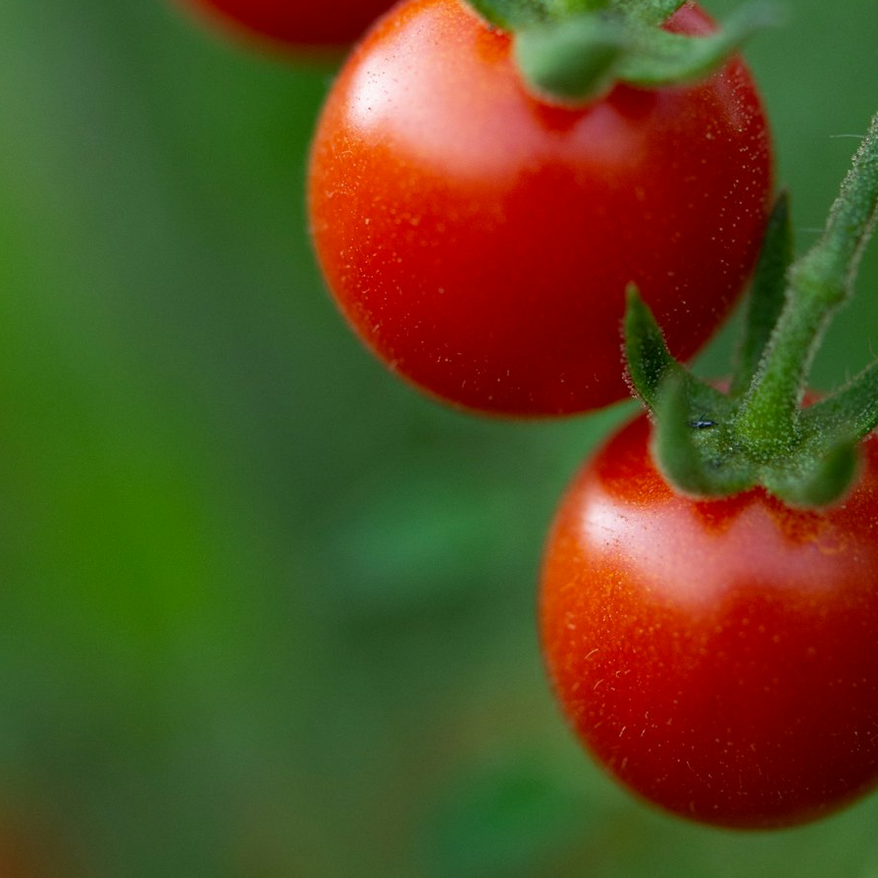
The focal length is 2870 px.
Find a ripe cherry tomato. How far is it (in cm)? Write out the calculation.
Pixel: (527, 212)
Endpoints: (311, 185), (756, 238)
Apparent size = √((756 − 311)² + (238 − 185)²) = 448 px
Physical size ≈ 2.6 cm
Depth = focal length × physical size ÷ apparent size = 2870 × 2.6 ÷ 448 = 16.7 cm
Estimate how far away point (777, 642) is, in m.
0.17
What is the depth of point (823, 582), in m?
0.17
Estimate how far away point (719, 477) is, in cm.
16.8
